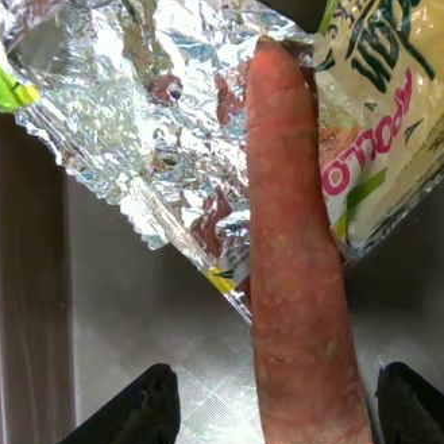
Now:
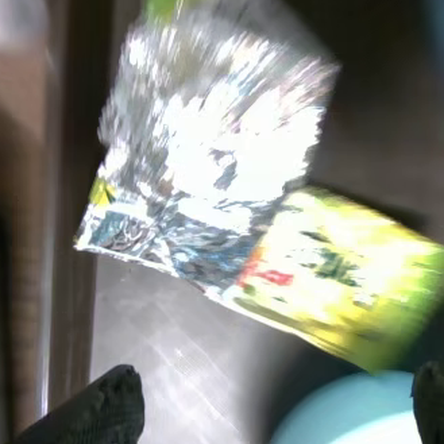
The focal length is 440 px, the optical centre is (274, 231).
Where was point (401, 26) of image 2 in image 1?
hidden
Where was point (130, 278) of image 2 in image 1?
hidden
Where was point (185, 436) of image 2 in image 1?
out of view
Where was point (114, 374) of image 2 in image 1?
on the gripper
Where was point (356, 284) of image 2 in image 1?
hidden
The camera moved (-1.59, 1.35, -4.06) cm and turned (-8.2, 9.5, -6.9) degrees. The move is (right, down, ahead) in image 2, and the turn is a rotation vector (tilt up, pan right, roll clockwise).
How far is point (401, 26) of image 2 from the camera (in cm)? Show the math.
In image 1: hidden, so can't triangulate
Depth by eye ~ 15.4 cm
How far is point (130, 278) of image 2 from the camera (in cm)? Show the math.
In image 1: hidden, so can't triangulate
Depth by eye ~ 16.0 cm
